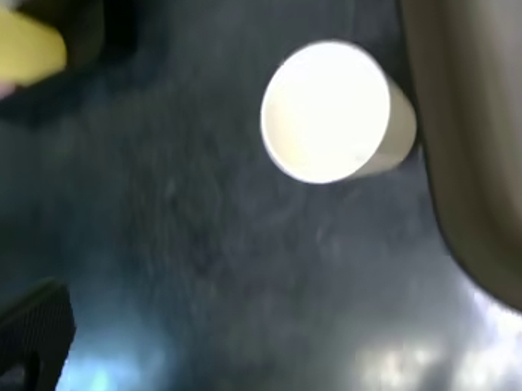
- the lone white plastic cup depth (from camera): 27 cm
